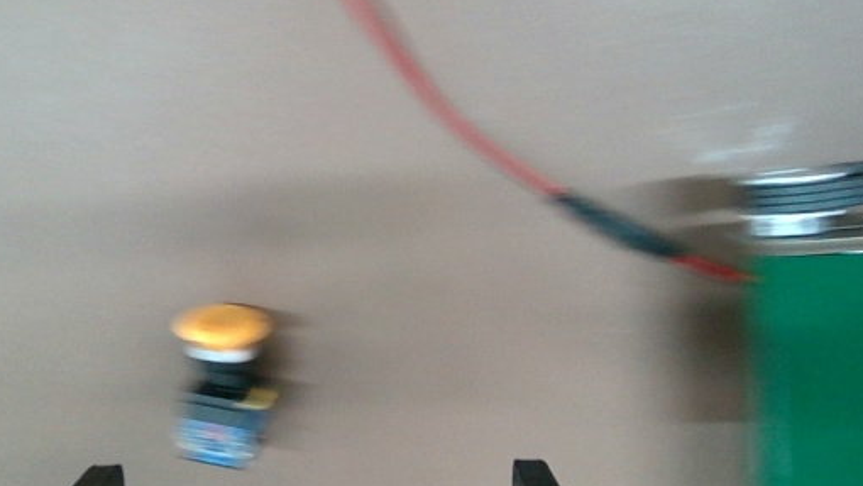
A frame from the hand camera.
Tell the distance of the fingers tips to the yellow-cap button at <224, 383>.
170 mm

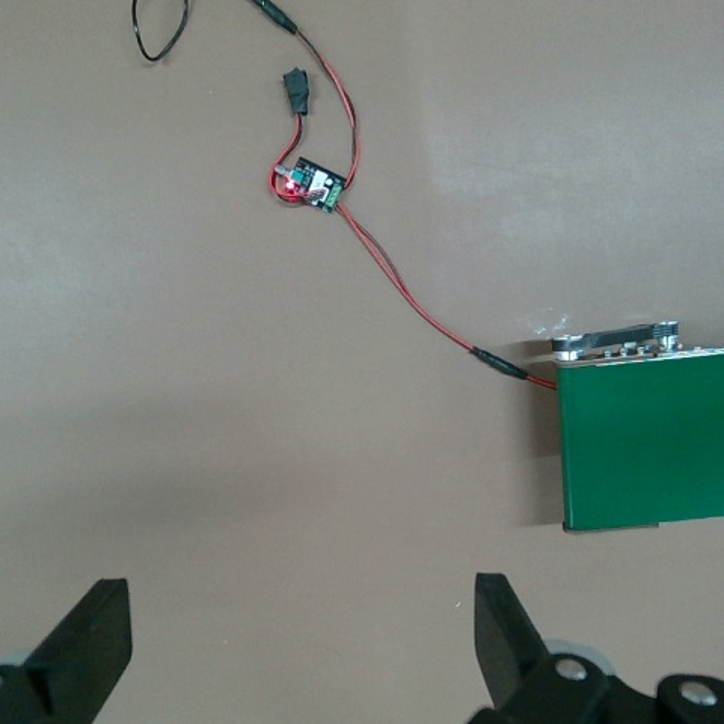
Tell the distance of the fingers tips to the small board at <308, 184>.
444 mm

